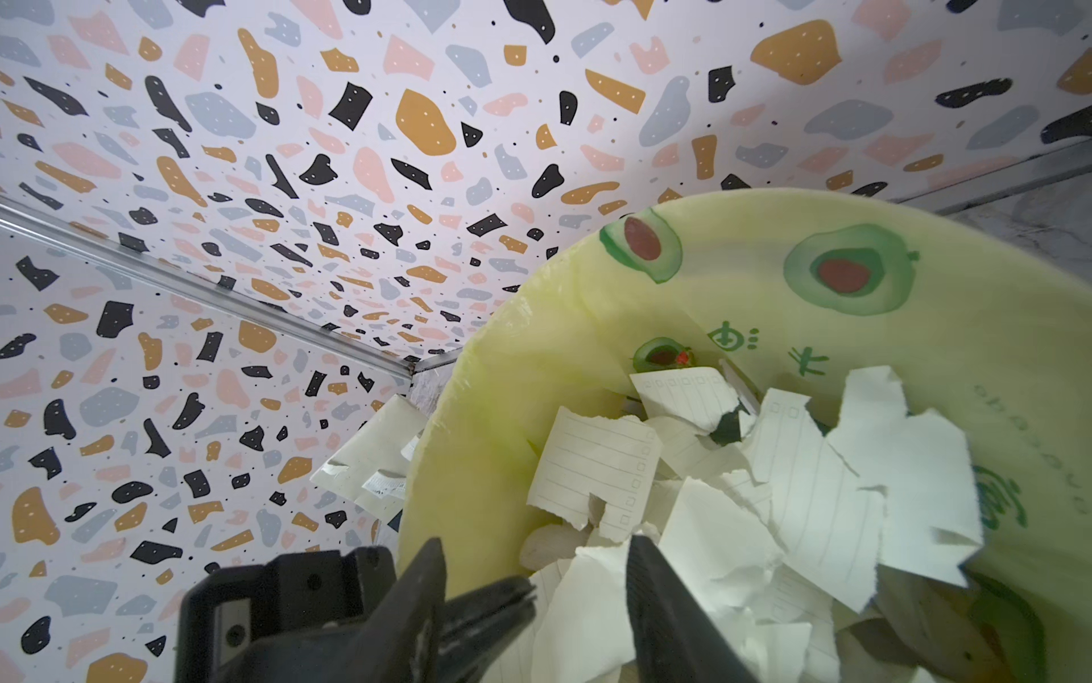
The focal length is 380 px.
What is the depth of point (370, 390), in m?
0.891
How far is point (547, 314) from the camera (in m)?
0.220
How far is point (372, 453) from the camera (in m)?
0.381
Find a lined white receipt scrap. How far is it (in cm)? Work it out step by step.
Location: (600, 456)
Edges: (542, 453), (649, 488)
Apparent size = sqrt((649 - 542)^2 + (488 - 453)^2) = 113 px
True size: about 6.9 cm
Distance = focal length * true size / apparent size = 380 * 6.9 / 113 = 23.2 cm
